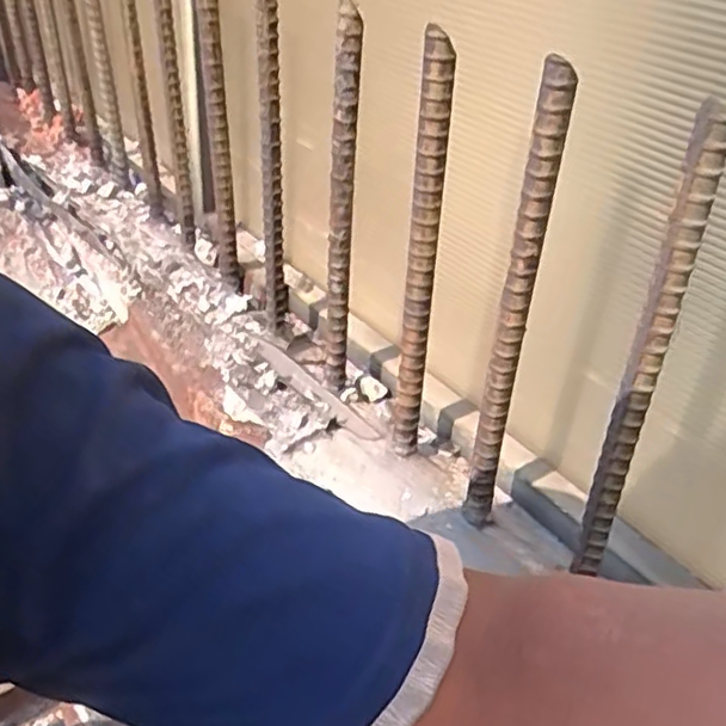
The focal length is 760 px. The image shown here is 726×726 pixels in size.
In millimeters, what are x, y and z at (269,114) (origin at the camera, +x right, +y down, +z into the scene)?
(-82, -216, 672)

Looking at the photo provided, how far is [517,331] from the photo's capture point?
19.85 inches

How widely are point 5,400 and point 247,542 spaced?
7.3 centimetres

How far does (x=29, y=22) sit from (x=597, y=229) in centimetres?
99.9

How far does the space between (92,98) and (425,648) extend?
104.2 centimetres

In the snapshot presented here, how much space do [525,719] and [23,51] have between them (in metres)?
1.40

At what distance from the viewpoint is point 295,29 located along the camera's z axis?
782mm

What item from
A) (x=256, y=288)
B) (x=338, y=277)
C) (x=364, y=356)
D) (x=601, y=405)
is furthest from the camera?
(x=256, y=288)

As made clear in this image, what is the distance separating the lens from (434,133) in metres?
0.51

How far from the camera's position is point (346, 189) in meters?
0.61

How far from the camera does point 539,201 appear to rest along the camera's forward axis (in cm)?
45.7

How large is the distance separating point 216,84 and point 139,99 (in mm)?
214

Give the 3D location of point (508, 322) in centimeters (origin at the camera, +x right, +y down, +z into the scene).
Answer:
(9.4, -2.6, 49.9)

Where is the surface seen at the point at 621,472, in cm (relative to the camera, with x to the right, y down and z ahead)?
(15.5, 6.6, 46.2)

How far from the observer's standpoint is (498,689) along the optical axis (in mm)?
221

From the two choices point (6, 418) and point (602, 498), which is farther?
point (602, 498)

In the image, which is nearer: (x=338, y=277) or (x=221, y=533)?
(x=221, y=533)

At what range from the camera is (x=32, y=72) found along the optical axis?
1298mm

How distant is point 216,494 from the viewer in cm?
21.0

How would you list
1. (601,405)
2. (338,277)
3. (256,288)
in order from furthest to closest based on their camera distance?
(256,288), (338,277), (601,405)

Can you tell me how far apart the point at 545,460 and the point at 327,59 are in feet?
1.43

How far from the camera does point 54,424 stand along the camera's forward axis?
0.20 metres

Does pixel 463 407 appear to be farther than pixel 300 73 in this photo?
No
